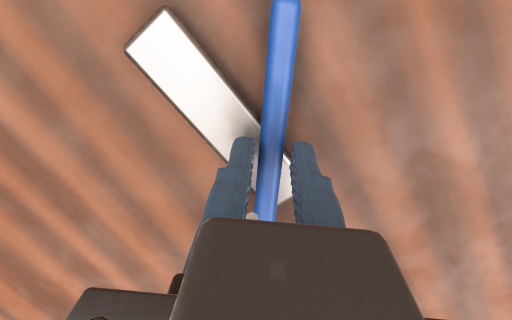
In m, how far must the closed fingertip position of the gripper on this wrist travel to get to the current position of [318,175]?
0.044

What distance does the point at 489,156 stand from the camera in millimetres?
179

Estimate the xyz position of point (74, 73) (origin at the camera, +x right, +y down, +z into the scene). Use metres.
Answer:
(-0.103, -0.049, 0.169)

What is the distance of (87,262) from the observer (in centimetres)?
23.8

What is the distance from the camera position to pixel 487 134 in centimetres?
17.2

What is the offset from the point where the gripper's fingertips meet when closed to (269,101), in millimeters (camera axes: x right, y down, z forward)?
(-3, -25, -18)

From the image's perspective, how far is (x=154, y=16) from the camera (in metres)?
0.147

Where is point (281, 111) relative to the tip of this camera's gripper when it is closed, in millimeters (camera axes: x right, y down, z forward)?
(4, -21, -16)

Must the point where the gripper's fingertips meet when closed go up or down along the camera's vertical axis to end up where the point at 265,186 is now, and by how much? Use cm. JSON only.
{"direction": "down", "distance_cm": 1.9}

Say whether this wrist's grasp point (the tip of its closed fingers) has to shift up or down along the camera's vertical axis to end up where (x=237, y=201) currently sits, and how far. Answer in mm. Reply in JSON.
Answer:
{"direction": "down", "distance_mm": 19}

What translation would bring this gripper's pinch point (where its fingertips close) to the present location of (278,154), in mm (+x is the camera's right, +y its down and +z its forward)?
(3, 1, -5)

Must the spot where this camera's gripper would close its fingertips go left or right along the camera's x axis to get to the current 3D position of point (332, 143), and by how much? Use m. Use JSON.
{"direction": "right", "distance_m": 0.037}

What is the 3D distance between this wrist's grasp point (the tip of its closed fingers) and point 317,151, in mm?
32

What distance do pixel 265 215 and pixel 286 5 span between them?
0.373 ft

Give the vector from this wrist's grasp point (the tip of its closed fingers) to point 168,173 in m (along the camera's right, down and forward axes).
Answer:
(-0.067, 0.013, 0.028)

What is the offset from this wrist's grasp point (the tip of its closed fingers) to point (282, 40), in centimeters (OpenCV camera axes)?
(0.3, -5.1, -3.1)

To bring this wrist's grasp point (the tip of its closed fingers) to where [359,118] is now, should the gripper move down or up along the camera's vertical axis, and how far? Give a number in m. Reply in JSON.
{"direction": "up", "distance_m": 0.020}

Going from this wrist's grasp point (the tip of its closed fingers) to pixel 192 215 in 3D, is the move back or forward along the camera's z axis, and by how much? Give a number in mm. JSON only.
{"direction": "forward", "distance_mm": 42}
